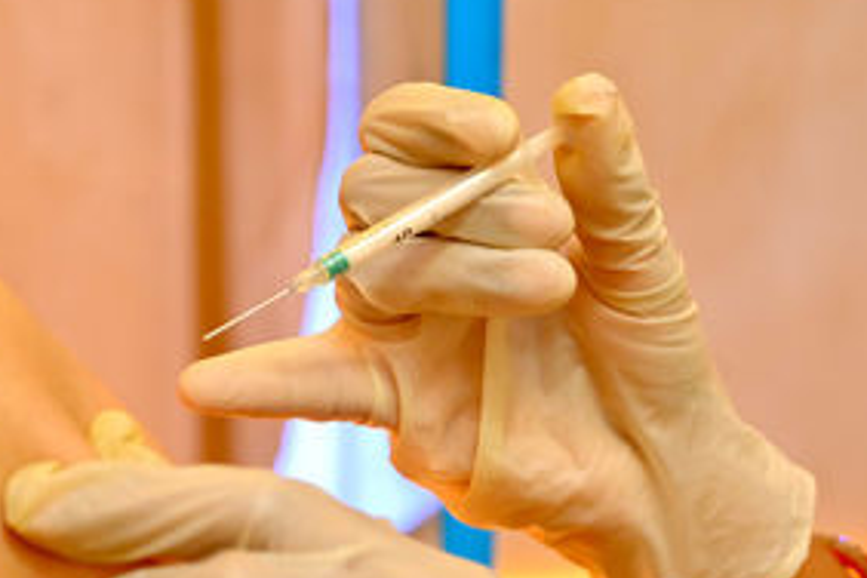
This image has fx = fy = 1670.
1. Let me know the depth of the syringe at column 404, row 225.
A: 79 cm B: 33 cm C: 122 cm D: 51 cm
B
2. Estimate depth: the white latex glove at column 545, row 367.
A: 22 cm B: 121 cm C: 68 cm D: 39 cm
D
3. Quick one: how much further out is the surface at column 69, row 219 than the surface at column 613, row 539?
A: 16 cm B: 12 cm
B
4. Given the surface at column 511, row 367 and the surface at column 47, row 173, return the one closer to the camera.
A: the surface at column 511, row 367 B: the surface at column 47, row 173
A
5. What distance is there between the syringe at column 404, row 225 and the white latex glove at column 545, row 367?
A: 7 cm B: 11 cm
A
